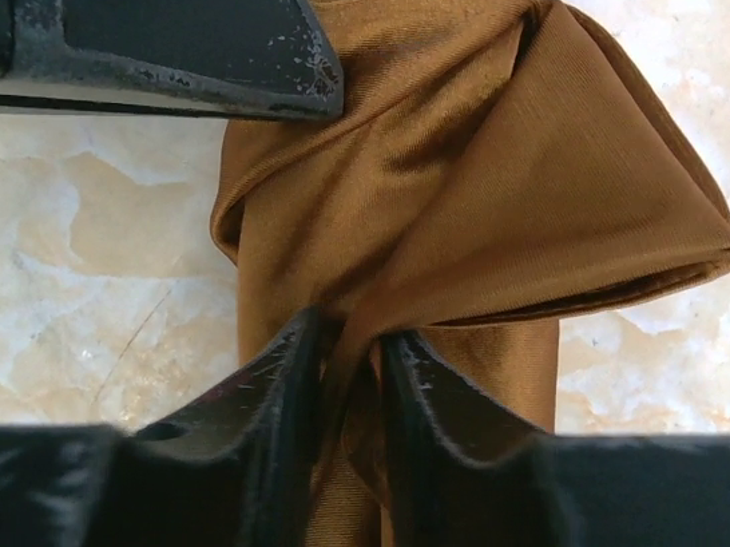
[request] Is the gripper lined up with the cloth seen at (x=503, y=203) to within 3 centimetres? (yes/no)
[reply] No
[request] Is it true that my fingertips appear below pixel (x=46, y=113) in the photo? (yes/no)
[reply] Yes
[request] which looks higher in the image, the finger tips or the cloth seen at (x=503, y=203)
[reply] The cloth seen at (x=503, y=203)
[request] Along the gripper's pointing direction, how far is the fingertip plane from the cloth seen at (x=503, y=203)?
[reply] 0.013 metres
